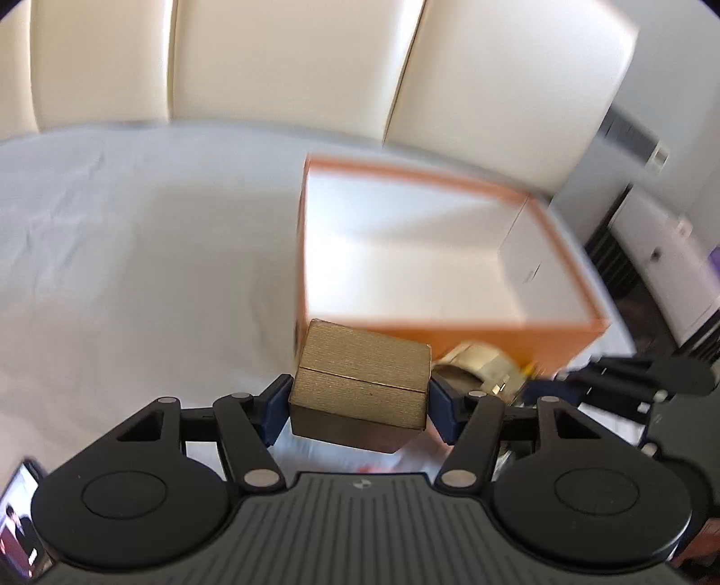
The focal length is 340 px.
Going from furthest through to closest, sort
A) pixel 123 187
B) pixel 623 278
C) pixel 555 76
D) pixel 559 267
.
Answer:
1. pixel 623 278
2. pixel 555 76
3. pixel 123 187
4. pixel 559 267

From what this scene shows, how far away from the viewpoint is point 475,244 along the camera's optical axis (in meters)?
0.451

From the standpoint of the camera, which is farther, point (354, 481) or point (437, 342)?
point (437, 342)

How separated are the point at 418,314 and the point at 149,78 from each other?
2.247 ft

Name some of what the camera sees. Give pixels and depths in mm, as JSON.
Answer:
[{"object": "orange box", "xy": [450, 252], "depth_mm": 451}, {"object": "white bed", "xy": [135, 252], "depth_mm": 339}]

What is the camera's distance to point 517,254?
41.7 cm

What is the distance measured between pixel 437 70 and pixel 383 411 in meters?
0.609

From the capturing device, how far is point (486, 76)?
491 millimetres

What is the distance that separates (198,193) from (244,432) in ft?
1.480

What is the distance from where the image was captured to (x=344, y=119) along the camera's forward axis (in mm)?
582

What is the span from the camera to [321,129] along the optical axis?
0.598 meters

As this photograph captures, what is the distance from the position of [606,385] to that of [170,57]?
0.787 m

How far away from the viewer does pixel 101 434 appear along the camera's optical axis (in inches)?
8.21

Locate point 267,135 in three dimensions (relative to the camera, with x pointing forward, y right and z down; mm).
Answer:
(574, -182, -321)

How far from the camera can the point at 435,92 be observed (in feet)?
1.735

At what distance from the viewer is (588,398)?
15.7 centimetres

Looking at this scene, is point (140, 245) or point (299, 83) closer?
point (140, 245)

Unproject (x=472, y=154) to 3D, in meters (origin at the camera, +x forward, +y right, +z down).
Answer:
(0.629, 0.233, -0.310)
